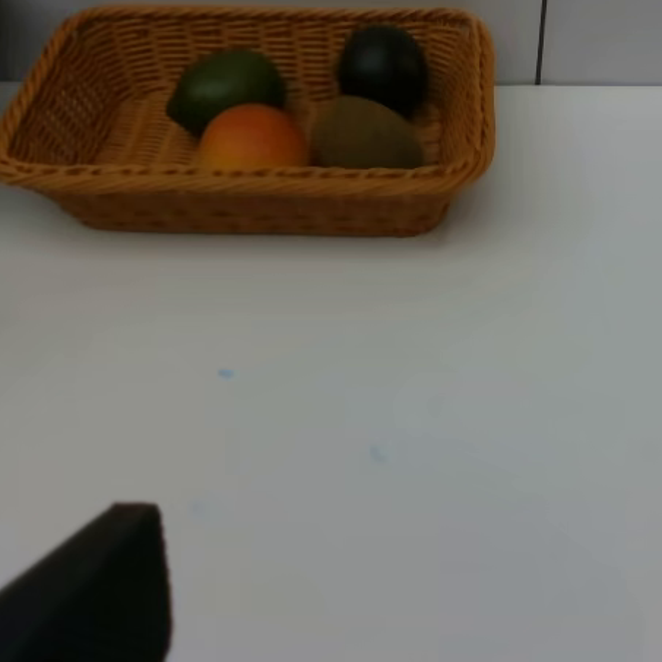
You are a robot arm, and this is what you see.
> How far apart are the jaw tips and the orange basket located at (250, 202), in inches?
16.5 in
